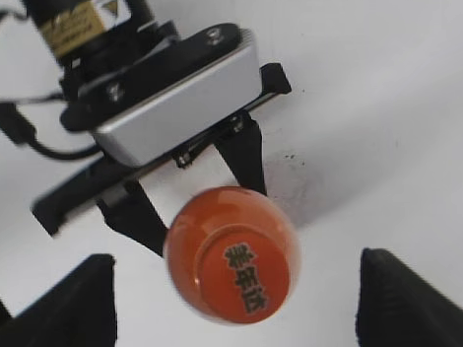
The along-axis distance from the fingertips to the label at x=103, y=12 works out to 0.158 m.
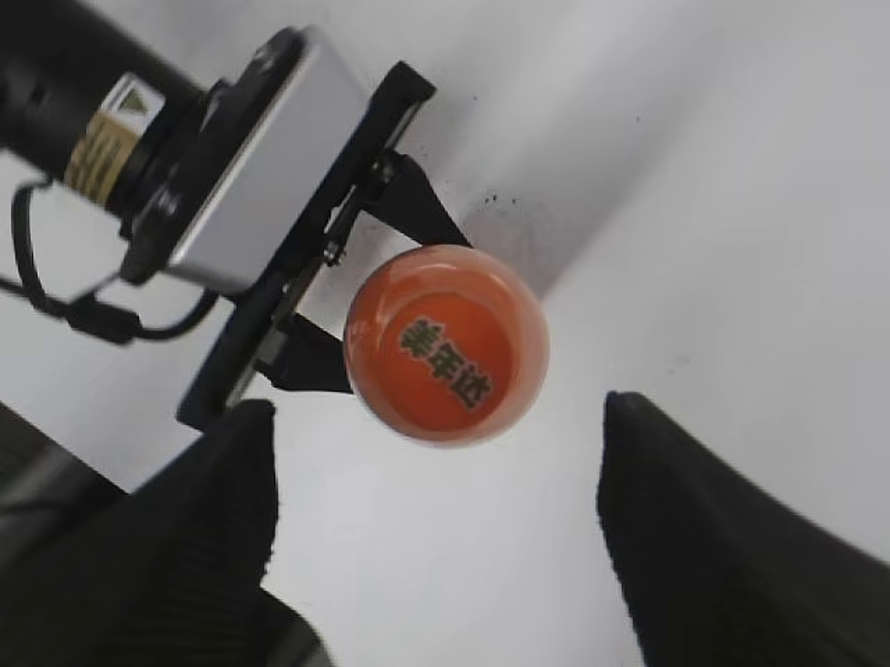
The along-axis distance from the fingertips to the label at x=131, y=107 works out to 0.145 m.
